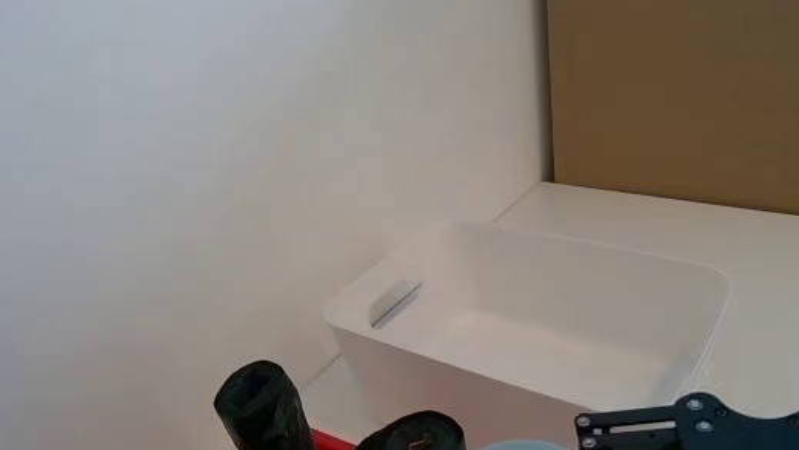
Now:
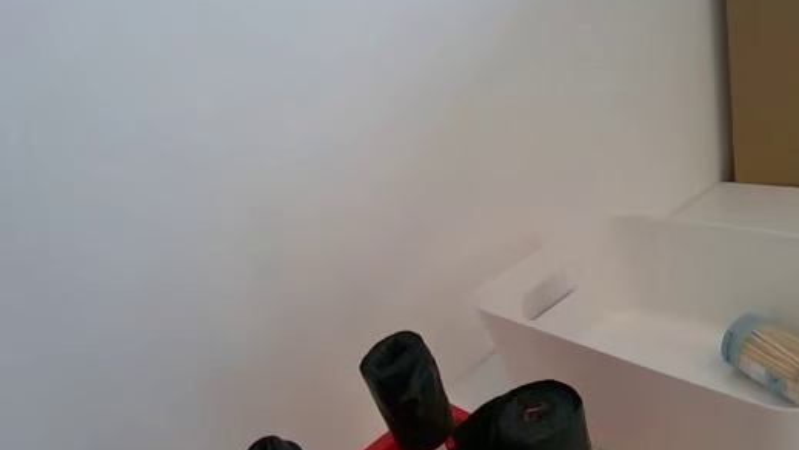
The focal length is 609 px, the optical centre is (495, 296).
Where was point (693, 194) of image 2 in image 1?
[519, 194]
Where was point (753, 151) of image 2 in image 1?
[572, 156]
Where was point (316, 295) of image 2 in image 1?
[141, 316]
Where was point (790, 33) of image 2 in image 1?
[605, 50]
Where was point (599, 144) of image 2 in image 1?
[436, 146]
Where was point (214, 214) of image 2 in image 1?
[9, 231]
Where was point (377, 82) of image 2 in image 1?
[208, 79]
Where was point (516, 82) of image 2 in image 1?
[356, 83]
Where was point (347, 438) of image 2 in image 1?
out of view
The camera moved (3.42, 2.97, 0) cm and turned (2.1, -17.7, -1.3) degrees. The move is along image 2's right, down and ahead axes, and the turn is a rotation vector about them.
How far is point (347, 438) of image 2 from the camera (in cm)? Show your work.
Same point in image 1: out of view, so can't triangulate
Depth ≈ 55.3 cm
